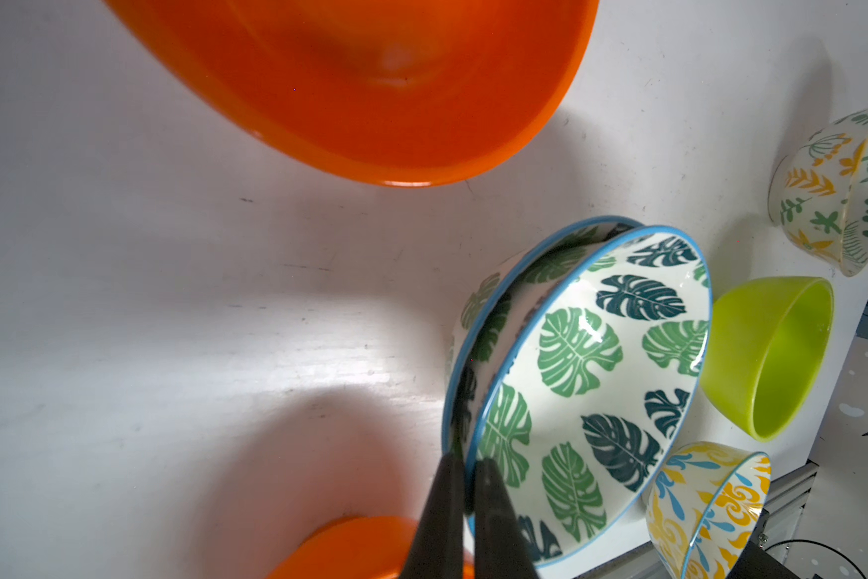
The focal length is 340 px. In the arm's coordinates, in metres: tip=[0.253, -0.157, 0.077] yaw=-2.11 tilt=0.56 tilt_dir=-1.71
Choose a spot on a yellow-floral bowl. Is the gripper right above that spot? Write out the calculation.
Yellow-floral bowl: at (707, 496)
Going straight down, the gripper lands at: (398, 368)
Offset right in the image ≈ 0.194 m
Offset up in the image ≈ -0.119 m
Image right, in the arm's axes = (cos(yaw), sin(yaw)) = (cos(-2.11), sin(-2.11)) = (-0.513, -0.858)
Image up, in the arm's axes = (-sin(yaw), cos(yaw)) = (0.858, -0.513)
Move = offset right * image right + offset up * image up = 0.194 * (-0.513, -0.858) + (-0.119) * (0.858, -0.513) = (-0.202, -0.105) m
Goal = tip + move = (0.253, -0.157) + (-0.202, -0.105) = (0.051, -0.262) m
Distance to move = sqrt((-0.202)^2 + (-0.105)^2) = 0.228 m
Lined up (within 0.02 m)? 0.228 >= 0.02, so no
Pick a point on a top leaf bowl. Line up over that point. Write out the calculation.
Top leaf bowl: at (588, 398)
Going straight down, the gripper lands at: (398, 368)
Offset right in the image ≈ 0.085 m
Offset up in the image ≈ -0.023 m
Image right, in the arm's axes = (cos(yaw), sin(yaw)) = (cos(-2.11), sin(-2.11)) = (-0.513, -0.858)
Image up, in the arm's axes = (-sin(yaw), cos(yaw)) = (0.858, -0.513)
Move = offset right * image right + offset up * image up = 0.085 * (-0.513, -0.858) + (-0.023) * (0.858, -0.513) = (-0.063, -0.061) m
Goal = tip + move = (0.253, -0.157) + (-0.063, -0.061) = (0.190, -0.218) m
Distance to move = sqrt((-0.063)^2 + (-0.061)^2) = 0.088 m
Lined up to begin with (within 0.02 m)? 0.088 >= 0.02, so no
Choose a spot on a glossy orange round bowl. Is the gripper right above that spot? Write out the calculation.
Glossy orange round bowl: at (399, 87)
Going straight down, the gripper lands at: (398, 368)
Offset right in the image ≈ -0.001 m
Offset up in the image ≈ 0.102 m
Image right, in the arm's axes = (cos(yaw), sin(yaw)) = (cos(-2.11), sin(-2.11)) = (-0.513, -0.858)
Image up, in the arm's axes = (-sin(yaw), cos(yaw)) = (0.858, -0.513)
Move = offset right * image right + offset up * image up = -0.001 * (-0.513, -0.858) + 0.102 * (0.858, -0.513) = (0.088, -0.051) m
Goal = tip + move = (0.253, -0.157) + (0.088, -0.051) = (0.341, -0.208) m
Distance to move = sqrt(0.088^2 + (-0.051)^2) = 0.102 m
Lined up (within 0.02 m)? 0.102 >= 0.02, so no
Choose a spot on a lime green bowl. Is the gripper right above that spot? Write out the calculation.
Lime green bowl: at (770, 330)
Going straight down, the gripper lands at: (398, 368)
Offset right in the image ≈ 0.209 m
Offset up in the image ≈ -0.005 m, ignoring height (the point only appears above the landing spot because of the viewpoint)
Image right, in the arm's axes = (cos(yaw), sin(yaw)) = (cos(-2.11), sin(-2.11)) = (-0.513, -0.858)
Image up, in the arm's axes = (-sin(yaw), cos(yaw)) = (0.858, -0.513)
Move = offset right * image right + offset up * image up = 0.209 * (-0.513, -0.858) + (-0.005) * (0.858, -0.513) = (-0.112, -0.177) m
Goal = tip + move = (0.253, -0.157) + (-0.112, -0.177) = (0.141, -0.334) m
Distance to move = sqrt((-0.112)^2 + (-0.177)^2) = 0.209 m
Lined up (within 0.02 m)? 0.209 >= 0.02, so no
